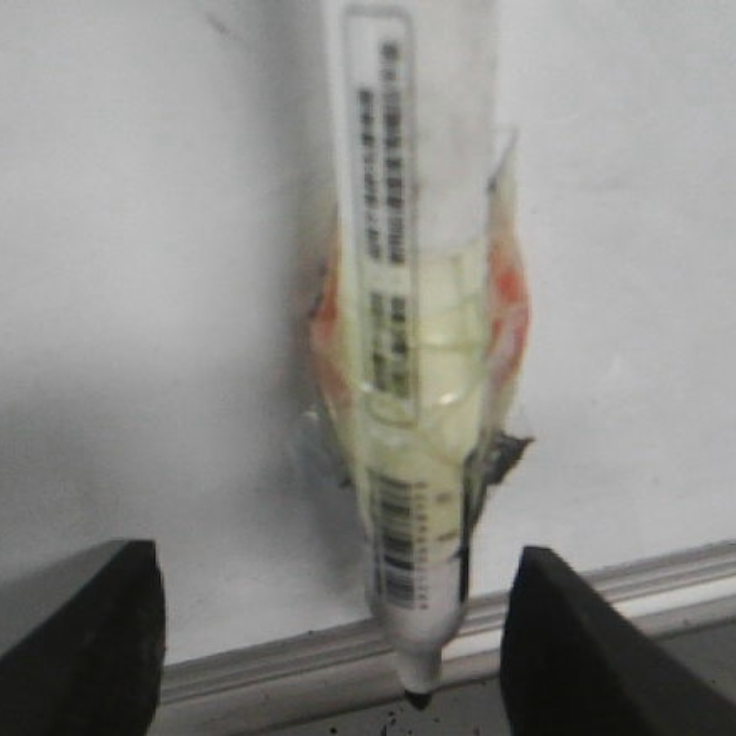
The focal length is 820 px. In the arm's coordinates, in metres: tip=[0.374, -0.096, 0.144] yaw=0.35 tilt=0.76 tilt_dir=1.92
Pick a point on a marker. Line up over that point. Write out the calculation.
Marker: pixel (417, 325)
Where the gripper would land: (329, 624)
Gap right in the picture: about 0.007 m
Gap up in the picture: about 0.021 m
Picture right, in the arm's axes = (cos(yaw), sin(yaw)) = (cos(0.35), sin(0.35)) = (0.939, 0.343)
Picture up, in the arm's axes = (-sin(yaw), cos(yaw)) = (-0.343, 0.939)
Move = gap right * picture right + gap up * picture up = 0.007 * (0.939, 0.343) + 0.021 * (-0.343, 0.939) = (-0.001, 0.022) m
Target = tip + move = (0.374, -0.096) + (-0.001, 0.022) = (0.373, -0.074) m
Distance to move = sqrt((-0.001)^2 + 0.022^2) = 0.022 m
Lined up before the move (within 0.02 m)? 0.022 >= 0.02, so no
